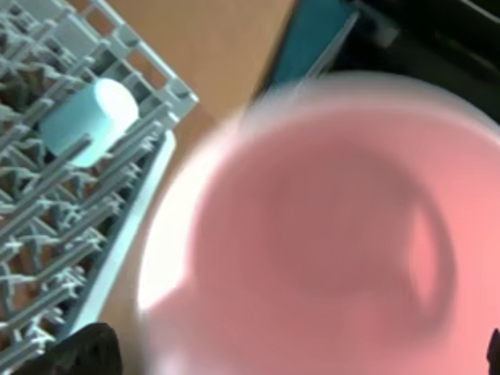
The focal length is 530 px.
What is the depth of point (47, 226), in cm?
53.3
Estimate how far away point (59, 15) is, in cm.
65.9
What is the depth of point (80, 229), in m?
0.548
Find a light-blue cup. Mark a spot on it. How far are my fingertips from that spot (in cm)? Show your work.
Where the fingertips would meet: pixel (304, 351), depth ≈ 9.5 cm
Light-blue cup: pixel (98, 112), depth ≈ 54.7 cm
Ahead = object depth − fingertip depth = 54.7 − 9.5 = 45.2 cm
Right of the fingertips ≈ -21.9 cm
Down from the fingertips ≈ -8.8 cm
Straight-line distance = √(ahead² + right² + down²) = √(45.2² + (-21.9)² + (-8.8)²) = 51.0 cm
